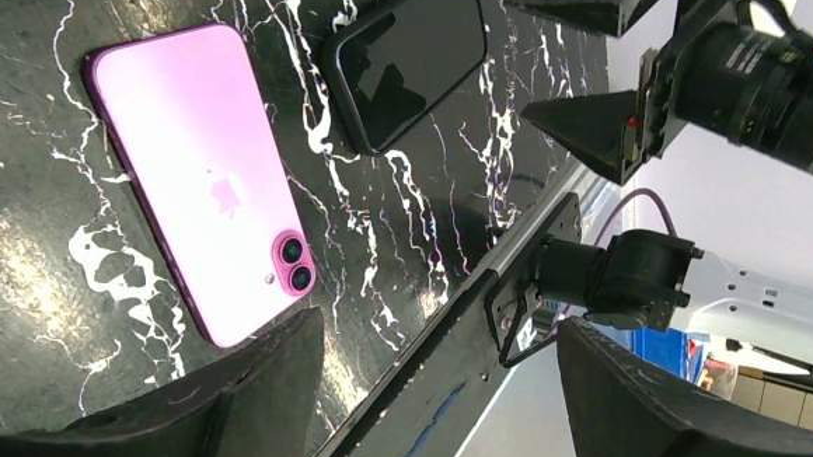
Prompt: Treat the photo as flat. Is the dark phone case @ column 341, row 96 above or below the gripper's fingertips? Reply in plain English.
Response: The dark phone case @ column 341, row 96 appears above the gripper's fingertips in the photo.

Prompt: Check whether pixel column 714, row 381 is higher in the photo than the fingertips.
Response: No.

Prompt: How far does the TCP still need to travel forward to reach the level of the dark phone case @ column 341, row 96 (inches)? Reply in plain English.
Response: Around 7.4 inches forward.

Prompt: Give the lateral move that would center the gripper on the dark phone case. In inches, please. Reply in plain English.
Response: 2.4 inches left, roughly.

